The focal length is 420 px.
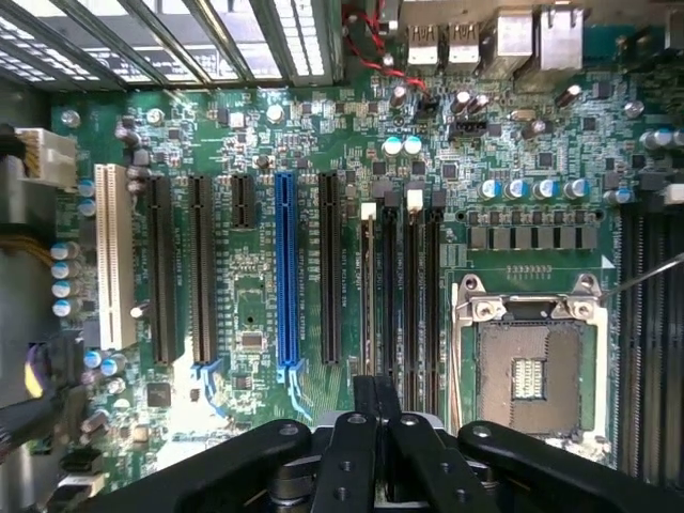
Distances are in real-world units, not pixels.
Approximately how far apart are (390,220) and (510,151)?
0.218 ft

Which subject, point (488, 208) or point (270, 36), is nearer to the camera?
point (270, 36)

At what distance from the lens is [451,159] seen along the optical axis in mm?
200

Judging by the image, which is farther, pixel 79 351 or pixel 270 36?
pixel 79 351

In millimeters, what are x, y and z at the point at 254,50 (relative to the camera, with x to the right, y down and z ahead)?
(-35, -85, 168)

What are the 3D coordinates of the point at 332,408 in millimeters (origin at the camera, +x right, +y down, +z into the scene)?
(-4, 73, 207)

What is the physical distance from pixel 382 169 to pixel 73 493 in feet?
0.705

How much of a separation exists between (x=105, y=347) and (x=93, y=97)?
0.121 metres

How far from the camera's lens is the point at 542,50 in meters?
0.169

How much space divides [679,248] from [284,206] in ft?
0.614

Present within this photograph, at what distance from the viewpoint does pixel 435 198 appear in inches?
7.39

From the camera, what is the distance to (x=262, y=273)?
206mm

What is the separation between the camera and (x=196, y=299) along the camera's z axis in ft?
0.669

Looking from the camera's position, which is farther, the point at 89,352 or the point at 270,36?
the point at 89,352

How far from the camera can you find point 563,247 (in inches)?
7.70

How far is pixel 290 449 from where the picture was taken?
0.095 meters

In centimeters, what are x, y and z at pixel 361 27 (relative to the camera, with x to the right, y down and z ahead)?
(0.9, -9.9, 17.7)

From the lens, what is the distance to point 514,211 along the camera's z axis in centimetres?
20.0

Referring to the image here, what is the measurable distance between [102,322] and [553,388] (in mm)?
216

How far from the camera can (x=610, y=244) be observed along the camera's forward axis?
200 mm

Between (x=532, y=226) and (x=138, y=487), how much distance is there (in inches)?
7.27
